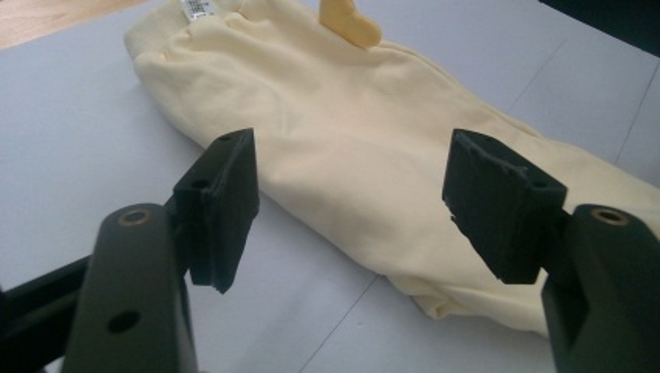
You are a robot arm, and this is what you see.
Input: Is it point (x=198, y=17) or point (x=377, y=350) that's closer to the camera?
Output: In the comparison between point (x=198, y=17) and point (x=377, y=350), the closer to the camera is point (x=377, y=350).
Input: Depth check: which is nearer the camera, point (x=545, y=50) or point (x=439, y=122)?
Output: Between point (x=545, y=50) and point (x=439, y=122), the one that comes first in depth is point (x=439, y=122).
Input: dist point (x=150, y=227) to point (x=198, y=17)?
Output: A string stretched from point (x=150, y=227) to point (x=198, y=17) would measure 20.8 cm.
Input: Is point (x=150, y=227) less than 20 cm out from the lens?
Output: yes
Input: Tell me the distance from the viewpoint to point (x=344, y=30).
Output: The camera sees point (x=344, y=30) at a depth of 24.7 cm.
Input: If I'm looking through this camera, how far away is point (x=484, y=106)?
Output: The camera sees point (x=484, y=106) at a depth of 26.6 cm.
